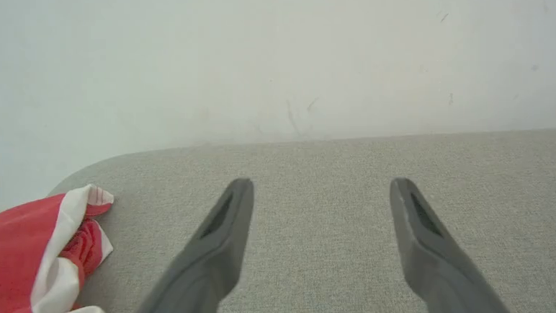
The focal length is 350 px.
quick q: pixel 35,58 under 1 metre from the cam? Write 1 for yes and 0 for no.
1
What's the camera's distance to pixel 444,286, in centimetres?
Roughly 6.9 centimetres.
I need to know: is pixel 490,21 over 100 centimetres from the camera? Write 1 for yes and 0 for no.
0
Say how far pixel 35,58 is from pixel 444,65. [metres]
Roughly 0.625 metres.
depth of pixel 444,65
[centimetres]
Roughly 51.7 centimetres.
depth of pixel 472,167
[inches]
Roughly 13.2 inches.
